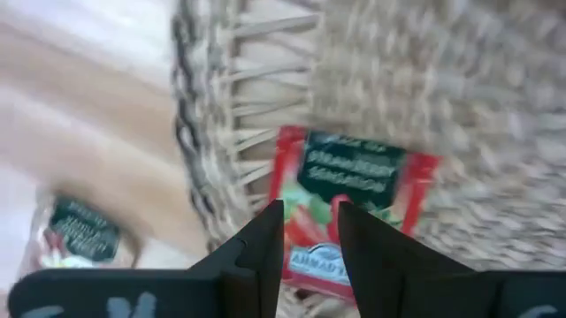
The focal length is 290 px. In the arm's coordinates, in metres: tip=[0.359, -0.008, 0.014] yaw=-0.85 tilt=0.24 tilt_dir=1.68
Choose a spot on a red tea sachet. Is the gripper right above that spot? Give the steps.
Red tea sachet: at (363, 177)
Where the gripper would land: (315, 198)
Gap right in the picture ≈ 0.019 m
Gap up in the picture ≈ 0.010 m
Picture right, in the arm's axes = (cos(yaw), sin(yaw)) = (cos(-0.85), sin(-0.85)) = (0.660, -0.751)
Picture up, in the arm's axes = (-sin(yaw), cos(yaw)) = (0.751, 0.660)
Move = gap right · picture right + gap up · picture up = 0.019 · (0.660, -0.751) + 0.010 · (0.751, 0.660) = (0.020, -0.008) m
New position = tip + move = (0.359, -0.008) + (0.020, -0.008) = (0.379, -0.016) m
Distance to move = √(0.020² + (-0.008)²) = 0.022 m
Lined up (within 0.02 m)? 0.022 ≥ 0.02, so no
